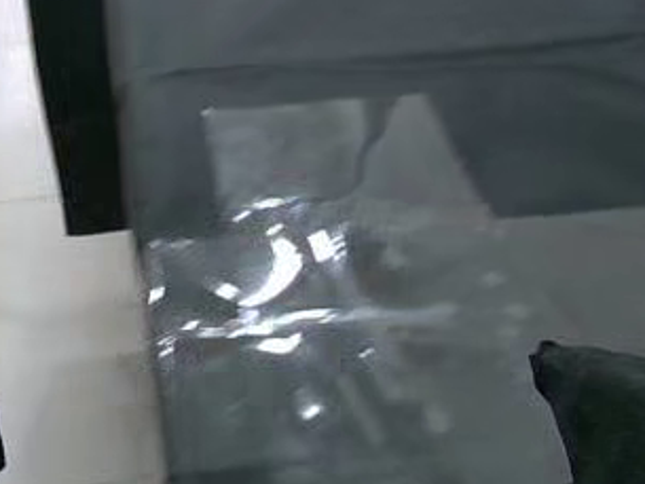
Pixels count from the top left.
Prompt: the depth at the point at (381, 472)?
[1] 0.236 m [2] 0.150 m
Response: 2

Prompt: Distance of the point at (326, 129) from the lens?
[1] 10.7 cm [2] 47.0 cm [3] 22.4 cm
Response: 3

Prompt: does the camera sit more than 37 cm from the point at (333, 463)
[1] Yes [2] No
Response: 2

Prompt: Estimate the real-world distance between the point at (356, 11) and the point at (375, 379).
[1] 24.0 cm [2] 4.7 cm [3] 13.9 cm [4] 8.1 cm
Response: 3

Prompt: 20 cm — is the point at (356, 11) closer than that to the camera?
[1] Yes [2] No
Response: 2

